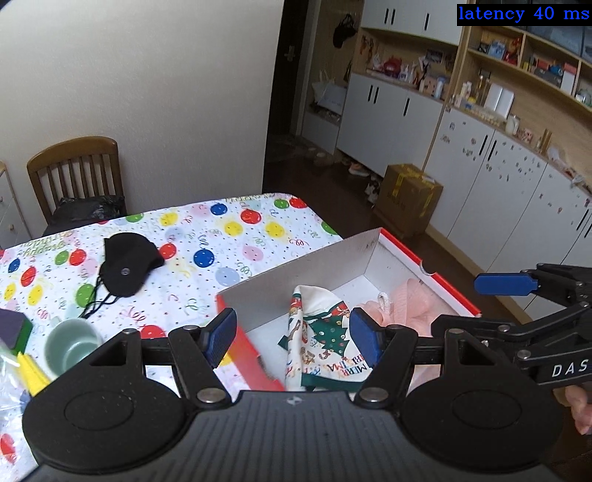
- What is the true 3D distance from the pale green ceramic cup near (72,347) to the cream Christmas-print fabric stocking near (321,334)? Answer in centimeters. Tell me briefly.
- Around 35.1 centimetres.
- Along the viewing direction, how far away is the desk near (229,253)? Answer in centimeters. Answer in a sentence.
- The desk near (229,253) sits about 48.9 centimetres away.
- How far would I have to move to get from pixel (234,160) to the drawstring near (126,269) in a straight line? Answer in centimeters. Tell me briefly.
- Around 102.0 centimetres, point to point.
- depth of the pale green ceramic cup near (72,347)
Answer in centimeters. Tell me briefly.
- 25.9 centimetres, roughly.
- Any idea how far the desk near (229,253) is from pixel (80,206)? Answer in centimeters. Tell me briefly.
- Around 85.7 centimetres.
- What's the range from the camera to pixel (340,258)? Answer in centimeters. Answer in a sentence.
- I'd say 40.4 centimetres.
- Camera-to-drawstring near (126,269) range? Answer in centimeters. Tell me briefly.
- 39.4 centimetres, roughly.
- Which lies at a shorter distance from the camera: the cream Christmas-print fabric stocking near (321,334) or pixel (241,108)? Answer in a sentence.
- Pretty sure it's the cream Christmas-print fabric stocking near (321,334).
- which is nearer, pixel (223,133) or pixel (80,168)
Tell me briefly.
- pixel (80,168)
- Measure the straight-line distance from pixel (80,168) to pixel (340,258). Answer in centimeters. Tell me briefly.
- Close to 110.9 centimetres.
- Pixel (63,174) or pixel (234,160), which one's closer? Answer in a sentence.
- Pixel (63,174) is the nearer one.
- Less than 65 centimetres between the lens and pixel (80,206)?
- No
